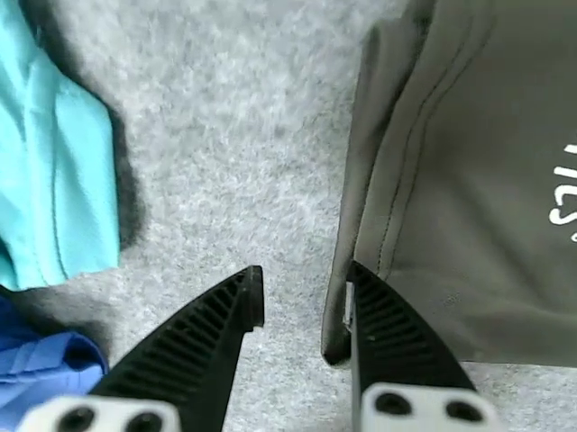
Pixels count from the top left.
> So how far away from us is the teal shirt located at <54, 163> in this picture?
0.122 m
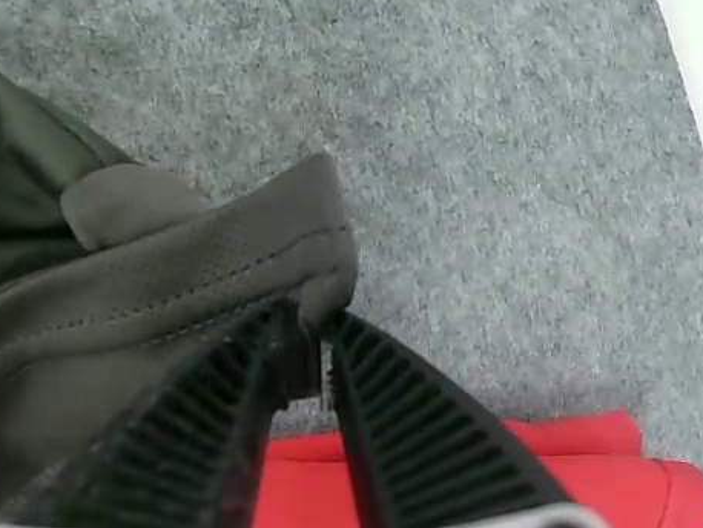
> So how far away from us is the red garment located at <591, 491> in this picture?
0.239 m
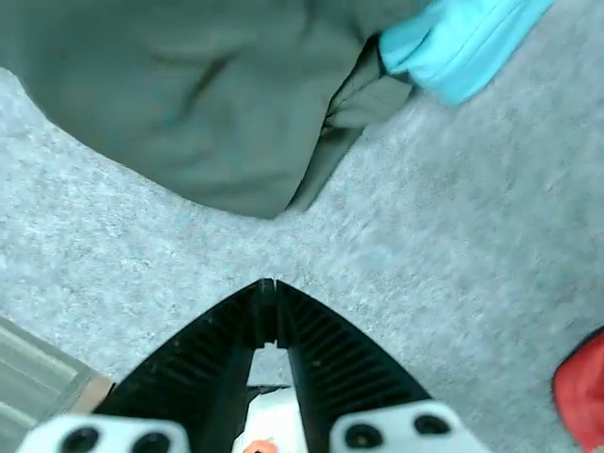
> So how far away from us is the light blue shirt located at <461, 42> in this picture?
0.173 m
